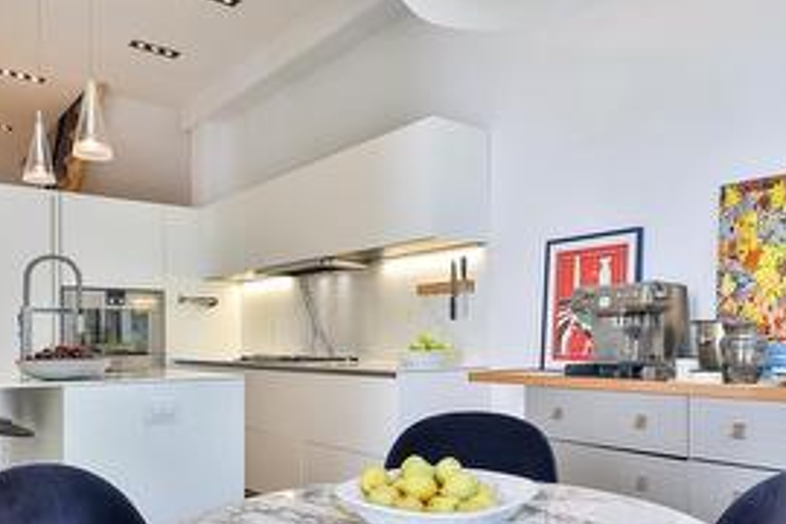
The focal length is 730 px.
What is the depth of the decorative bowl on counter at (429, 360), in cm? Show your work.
Edges: (400, 360), (459, 360)
True size ≈ 30.5 cm
Size in pixels = 459 − 400 = 59 px
Depth = focal length × true size / size in pixels = 730 × 30.5 / 59 = 377.4 cm
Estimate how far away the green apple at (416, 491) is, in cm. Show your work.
Edges: (397, 488), (438, 488)
True size ≈ 7.3 cm
Size in pixels = 438 − 397 = 41 px
Depth = focal length × true size / size in pixels = 730 × 7.3 / 41 = 130.0 cm
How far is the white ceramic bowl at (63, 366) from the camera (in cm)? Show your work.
Edges: (19, 368), (109, 365)
True size ≈ 36.2 cm
Size in pixels = √((109 − 19)² + (368 − 365)²) = 90 px
Depth = focal length × true size / size in pixels = 730 × 36.2 / 90 = 293.6 cm
